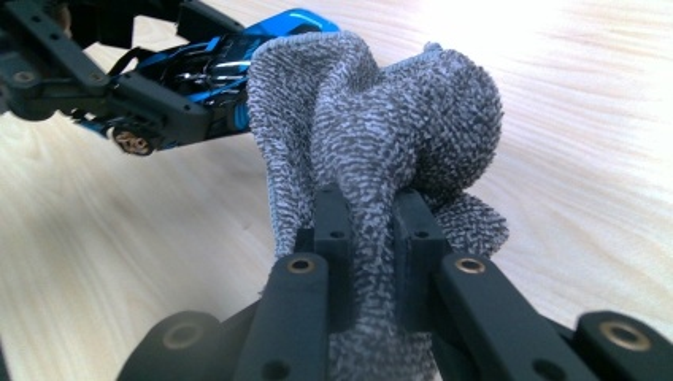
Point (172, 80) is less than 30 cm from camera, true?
yes
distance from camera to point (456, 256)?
7 cm
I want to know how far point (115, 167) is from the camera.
29 cm
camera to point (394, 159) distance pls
9 cm
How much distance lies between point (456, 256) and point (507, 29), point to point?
27 cm
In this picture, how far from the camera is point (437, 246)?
8 cm
